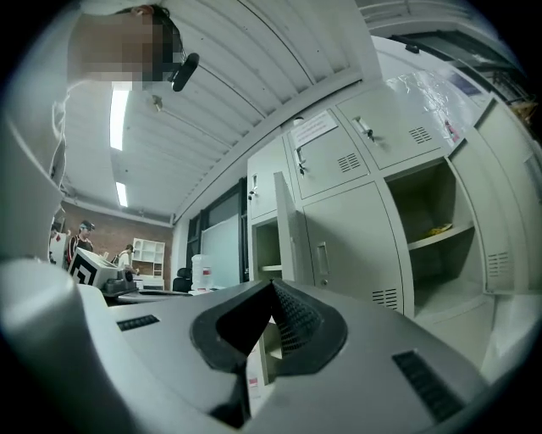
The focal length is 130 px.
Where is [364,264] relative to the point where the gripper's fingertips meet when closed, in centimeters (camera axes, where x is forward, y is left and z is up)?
(19.9, -27.2, -8.4)

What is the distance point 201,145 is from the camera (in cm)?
168.6

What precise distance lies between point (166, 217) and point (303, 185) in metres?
4.885

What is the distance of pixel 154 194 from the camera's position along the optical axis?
2.539 meters

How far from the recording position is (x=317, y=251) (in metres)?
0.407

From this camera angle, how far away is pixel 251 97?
3.856 ft

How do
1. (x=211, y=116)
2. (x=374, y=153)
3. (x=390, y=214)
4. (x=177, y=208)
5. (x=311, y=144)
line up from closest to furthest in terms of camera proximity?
(x=390, y=214), (x=374, y=153), (x=311, y=144), (x=211, y=116), (x=177, y=208)

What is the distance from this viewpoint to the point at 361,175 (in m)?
0.362

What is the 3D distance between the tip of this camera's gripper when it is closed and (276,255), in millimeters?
646

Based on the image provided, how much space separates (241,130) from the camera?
157.8 cm

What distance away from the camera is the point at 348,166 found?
395 millimetres

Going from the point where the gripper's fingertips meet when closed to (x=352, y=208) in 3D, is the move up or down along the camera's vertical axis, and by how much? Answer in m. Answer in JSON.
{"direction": "up", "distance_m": 0.075}

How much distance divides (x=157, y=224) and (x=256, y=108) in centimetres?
441.4

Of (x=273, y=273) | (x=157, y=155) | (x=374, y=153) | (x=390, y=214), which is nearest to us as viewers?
(x=390, y=214)

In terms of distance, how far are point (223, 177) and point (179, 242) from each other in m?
2.588

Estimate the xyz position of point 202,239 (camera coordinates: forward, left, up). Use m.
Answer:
(2.838, 1.648, -0.564)

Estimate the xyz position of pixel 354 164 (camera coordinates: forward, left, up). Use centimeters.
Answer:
(38.3, -28.8, 17.8)

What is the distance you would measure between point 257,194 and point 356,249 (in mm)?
519

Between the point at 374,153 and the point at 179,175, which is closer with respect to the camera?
the point at 374,153

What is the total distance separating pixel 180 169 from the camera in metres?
2.037

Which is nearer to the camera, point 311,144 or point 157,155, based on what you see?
point 311,144

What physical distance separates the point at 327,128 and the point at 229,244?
2.024m

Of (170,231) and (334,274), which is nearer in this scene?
(334,274)

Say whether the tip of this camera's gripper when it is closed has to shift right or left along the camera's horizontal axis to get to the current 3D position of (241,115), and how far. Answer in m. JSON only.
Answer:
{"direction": "left", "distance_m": 0.374}

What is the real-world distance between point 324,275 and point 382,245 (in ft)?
0.641

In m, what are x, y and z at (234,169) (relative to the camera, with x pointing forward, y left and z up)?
(1.939, 0.596, 0.736)

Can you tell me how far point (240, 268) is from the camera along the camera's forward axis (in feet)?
5.270
